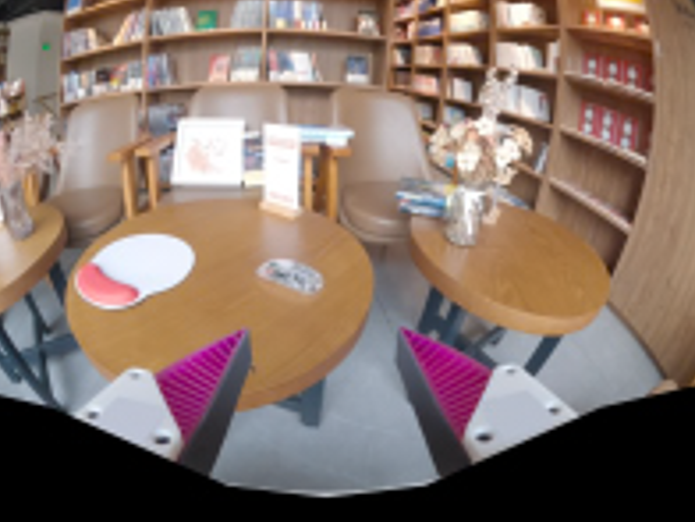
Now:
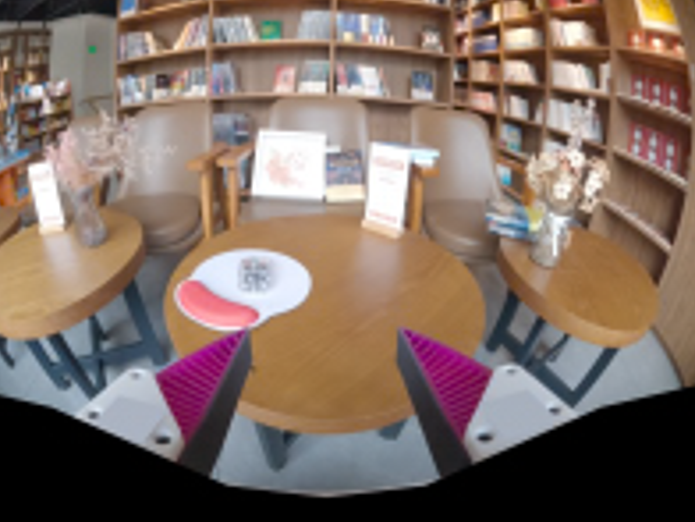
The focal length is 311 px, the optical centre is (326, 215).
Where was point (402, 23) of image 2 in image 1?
[338, 8]
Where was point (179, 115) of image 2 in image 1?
[108, 109]
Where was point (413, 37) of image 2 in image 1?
[349, 22]
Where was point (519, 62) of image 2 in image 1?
[463, 44]
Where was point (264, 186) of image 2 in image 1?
[184, 174]
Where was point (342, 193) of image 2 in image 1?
[259, 178]
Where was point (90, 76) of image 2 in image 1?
[43, 74]
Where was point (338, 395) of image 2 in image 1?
hidden
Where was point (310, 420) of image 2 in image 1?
hidden
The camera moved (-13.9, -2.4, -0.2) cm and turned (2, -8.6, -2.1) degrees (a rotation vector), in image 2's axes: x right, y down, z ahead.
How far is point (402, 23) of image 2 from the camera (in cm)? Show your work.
Match in image 1: (338, 8)
Lens distortion: too large to triangulate
Depth ≈ 209.6 cm
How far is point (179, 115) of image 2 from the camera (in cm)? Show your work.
Match in image 1: (108, 109)
Lens distortion: too large to triangulate
Depth ≈ 130.9 cm
